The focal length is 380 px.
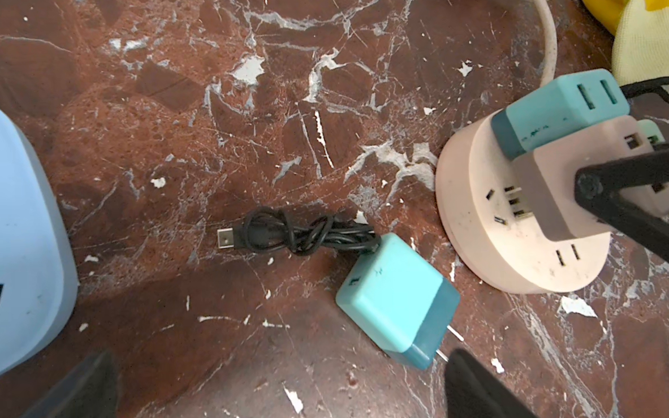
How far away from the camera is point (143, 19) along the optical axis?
18.3cm

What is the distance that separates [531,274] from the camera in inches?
8.68

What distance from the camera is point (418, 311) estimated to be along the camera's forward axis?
0.622ft

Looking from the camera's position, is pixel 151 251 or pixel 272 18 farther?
pixel 272 18

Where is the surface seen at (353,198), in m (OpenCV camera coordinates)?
(0.009, -0.006, 0.217)

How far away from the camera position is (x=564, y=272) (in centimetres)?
22.8

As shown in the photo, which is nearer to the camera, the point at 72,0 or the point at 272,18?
the point at 72,0

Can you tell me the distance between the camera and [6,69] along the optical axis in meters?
0.151

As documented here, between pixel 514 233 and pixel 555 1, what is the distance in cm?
23.3

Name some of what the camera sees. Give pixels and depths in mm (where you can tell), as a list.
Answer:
- knotted black cable [293,232]
- round pink power strip [504,241]: 218 mm

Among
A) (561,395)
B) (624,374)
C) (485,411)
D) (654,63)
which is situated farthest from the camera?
(654,63)

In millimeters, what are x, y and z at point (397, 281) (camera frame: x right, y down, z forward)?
(27, 30, 189)

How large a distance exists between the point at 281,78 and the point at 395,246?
0.350 feet

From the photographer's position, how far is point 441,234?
0.780 feet

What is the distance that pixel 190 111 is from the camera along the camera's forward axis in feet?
0.609

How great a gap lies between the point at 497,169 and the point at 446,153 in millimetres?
29

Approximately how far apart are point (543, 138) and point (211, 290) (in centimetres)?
17.7

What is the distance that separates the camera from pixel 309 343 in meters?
0.192
